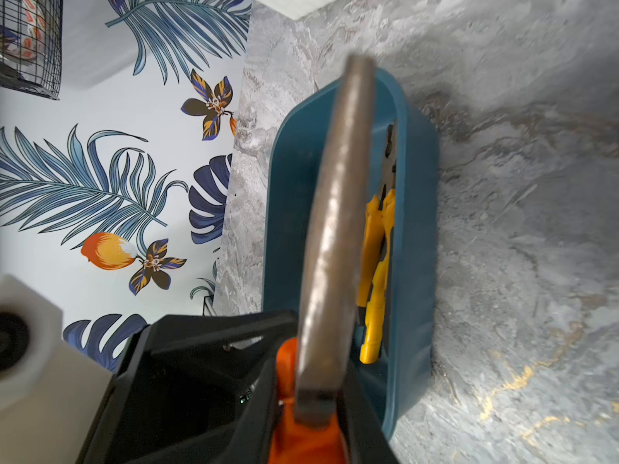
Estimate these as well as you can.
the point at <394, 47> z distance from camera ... 0.231 m.
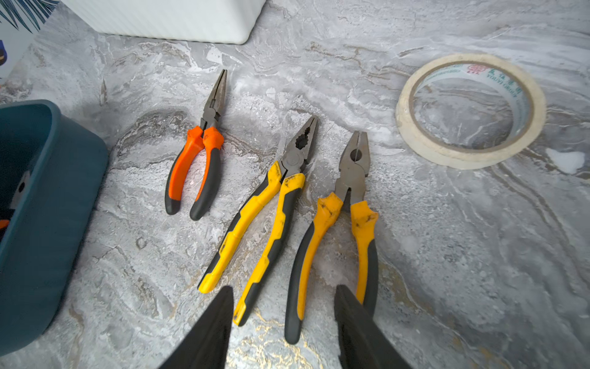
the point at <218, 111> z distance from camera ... 0.229 m.
